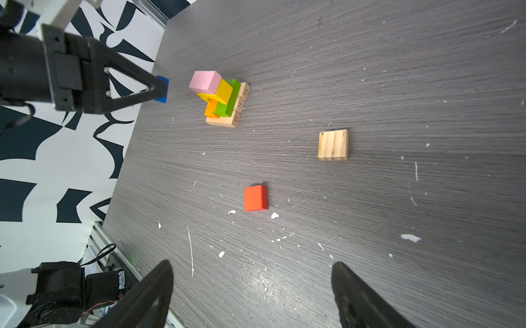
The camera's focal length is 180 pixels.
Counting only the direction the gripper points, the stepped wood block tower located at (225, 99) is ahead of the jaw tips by 25.5 cm.
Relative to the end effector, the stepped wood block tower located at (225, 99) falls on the left.
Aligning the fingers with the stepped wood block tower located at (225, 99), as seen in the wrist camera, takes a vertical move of 4.1 cm up.
